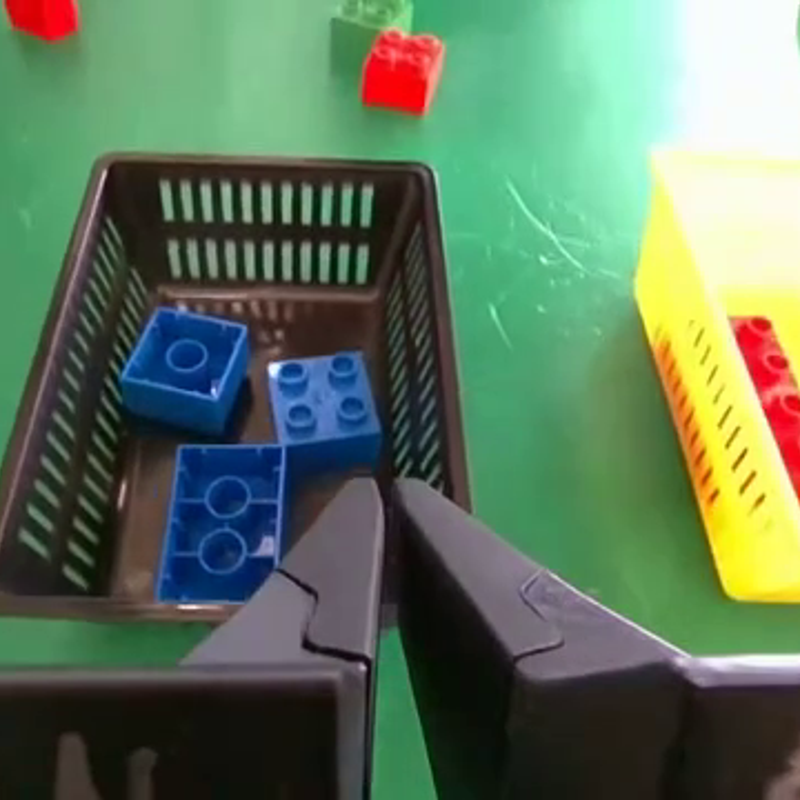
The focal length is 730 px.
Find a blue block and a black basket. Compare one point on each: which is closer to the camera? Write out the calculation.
Blue block: pixel (185, 370), depth ≈ 22.6 cm
Black basket: pixel (287, 245), depth ≈ 26.6 cm
Depths: 22.6 < 26.6
Closer: blue block
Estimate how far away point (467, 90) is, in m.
0.358
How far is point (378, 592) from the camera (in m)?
0.075
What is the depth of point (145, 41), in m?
0.374
